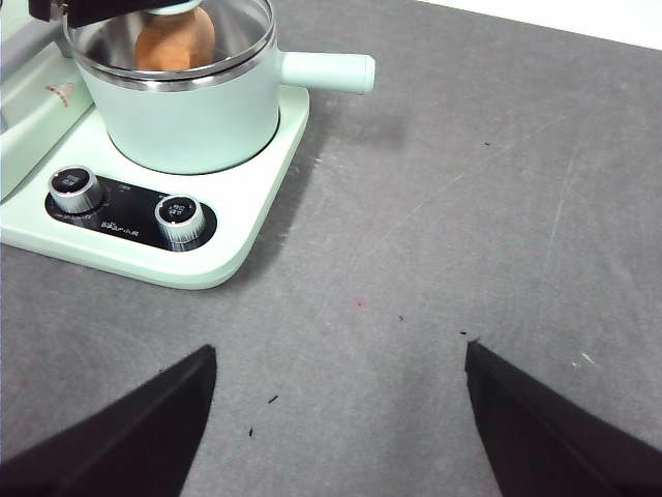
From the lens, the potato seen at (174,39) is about 36cm away.
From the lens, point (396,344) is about 38cm away.
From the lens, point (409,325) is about 39cm away.
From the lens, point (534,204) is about 48cm away.
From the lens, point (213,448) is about 32cm away.
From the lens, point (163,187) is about 38cm away.
